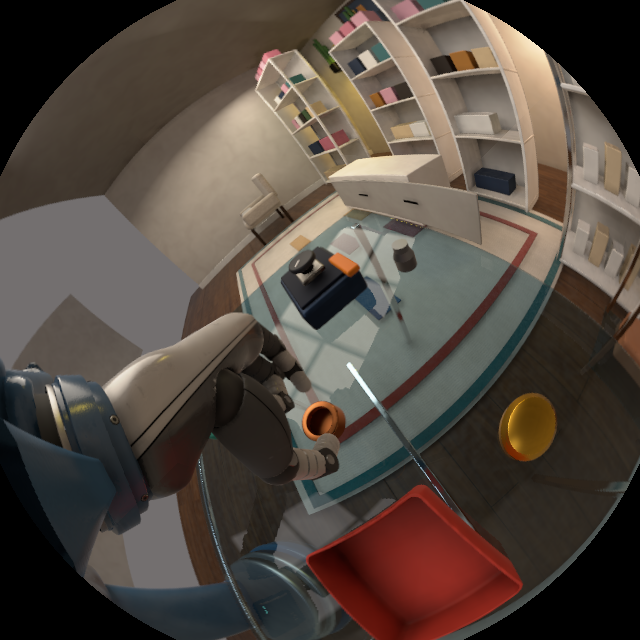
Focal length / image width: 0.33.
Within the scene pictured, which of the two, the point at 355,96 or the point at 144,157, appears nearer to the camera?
the point at 144,157

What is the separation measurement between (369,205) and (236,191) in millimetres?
2743

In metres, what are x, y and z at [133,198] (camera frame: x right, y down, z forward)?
(-3.357, -2.187, 2.279)

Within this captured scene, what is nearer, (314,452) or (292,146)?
(314,452)

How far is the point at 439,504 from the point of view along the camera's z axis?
4.25 inches

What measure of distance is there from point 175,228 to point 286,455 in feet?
14.112

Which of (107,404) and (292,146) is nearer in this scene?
(107,404)

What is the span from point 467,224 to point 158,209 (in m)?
4.385

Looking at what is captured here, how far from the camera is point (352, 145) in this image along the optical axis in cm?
251.3

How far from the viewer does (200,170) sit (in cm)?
263.6

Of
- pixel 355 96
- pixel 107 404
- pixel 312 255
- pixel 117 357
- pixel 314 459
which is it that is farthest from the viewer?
pixel 117 357

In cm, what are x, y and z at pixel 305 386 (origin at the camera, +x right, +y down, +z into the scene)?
(-1.7, 7.6, 23.4)

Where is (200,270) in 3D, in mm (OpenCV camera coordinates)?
(-2373, -983, 3658)

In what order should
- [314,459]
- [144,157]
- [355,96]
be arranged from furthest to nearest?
[355,96], [144,157], [314,459]

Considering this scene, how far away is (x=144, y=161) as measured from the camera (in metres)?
2.010

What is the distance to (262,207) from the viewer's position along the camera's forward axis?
8.693 feet

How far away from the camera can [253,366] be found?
192 millimetres

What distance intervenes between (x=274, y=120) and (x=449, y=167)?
3209mm

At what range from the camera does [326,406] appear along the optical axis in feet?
0.781

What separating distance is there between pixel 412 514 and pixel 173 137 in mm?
4660

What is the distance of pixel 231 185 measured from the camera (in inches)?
119.88

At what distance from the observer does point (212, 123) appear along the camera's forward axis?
2188mm

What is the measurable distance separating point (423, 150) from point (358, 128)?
8.103 feet
